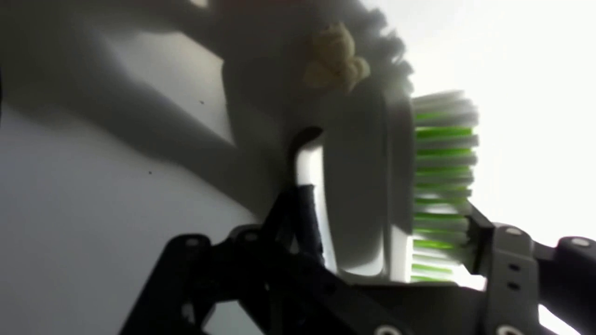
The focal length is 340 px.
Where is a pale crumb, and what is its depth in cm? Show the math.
Pixel: (337, 60)
Endpoints: (314, 36), (347, 91)
Span in the image = √((347 - 314)² + (91 - 36)²) = 64 px
Actual span ≈ 2.4 cm
Distance from the camera = focal length · actual span / span in the image = 340 · 2.4 / 64 = 12.8 cm
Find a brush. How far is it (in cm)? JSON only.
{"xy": [358, 186], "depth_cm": 15.4}
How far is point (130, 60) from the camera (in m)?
0.13
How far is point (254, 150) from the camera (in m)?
0.15
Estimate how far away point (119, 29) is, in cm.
12.5
